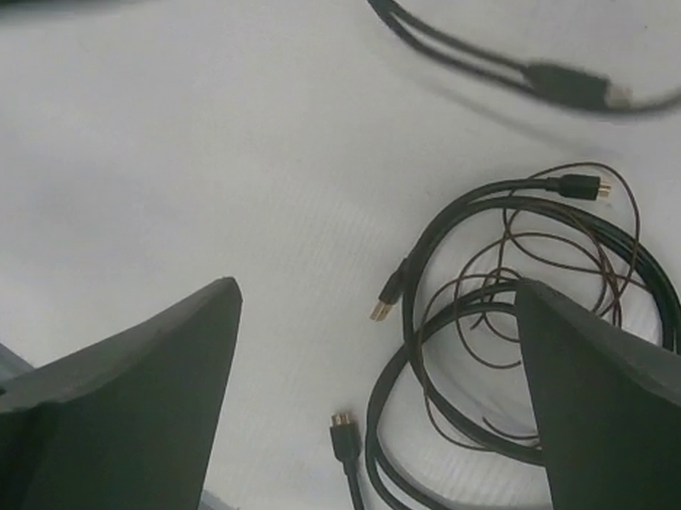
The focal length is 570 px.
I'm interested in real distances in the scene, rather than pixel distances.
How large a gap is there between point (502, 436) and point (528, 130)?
17.6cm

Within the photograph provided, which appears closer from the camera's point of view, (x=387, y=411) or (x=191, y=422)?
(x=191, y=422)

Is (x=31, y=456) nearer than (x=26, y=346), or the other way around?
(x=31, y=456)

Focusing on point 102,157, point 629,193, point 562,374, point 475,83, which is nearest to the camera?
point 562,374

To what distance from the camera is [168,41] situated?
40.2 centimetres

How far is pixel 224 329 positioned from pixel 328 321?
212mm

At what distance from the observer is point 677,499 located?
6.9 cm

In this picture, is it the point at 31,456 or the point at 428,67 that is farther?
the point at 428,67

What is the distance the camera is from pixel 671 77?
0.987 feet

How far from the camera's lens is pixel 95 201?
0.41 meters

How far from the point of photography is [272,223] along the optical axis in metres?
0.37

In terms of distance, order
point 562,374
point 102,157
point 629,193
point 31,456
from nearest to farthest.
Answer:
point 31,456, point 562,374, point 629,193, point 102,157

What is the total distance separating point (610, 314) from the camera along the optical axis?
0.988 feet

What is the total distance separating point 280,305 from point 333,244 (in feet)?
0.17

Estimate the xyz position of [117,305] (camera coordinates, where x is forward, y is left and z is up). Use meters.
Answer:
(0.397, 0.150, -0.034)

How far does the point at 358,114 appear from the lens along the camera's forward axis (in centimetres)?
35.5

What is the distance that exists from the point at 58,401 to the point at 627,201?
1.000 ft

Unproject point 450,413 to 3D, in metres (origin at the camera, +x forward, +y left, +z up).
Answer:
(0.314, -0.062, -0.087)

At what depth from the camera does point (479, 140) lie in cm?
33.0

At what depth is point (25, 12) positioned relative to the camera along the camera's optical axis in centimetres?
44.3

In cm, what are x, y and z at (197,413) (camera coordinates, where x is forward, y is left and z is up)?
(12.2, 2.9, -3.3)

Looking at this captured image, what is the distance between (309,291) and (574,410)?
0.26 m

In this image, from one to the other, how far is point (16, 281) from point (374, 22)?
0.31 meters
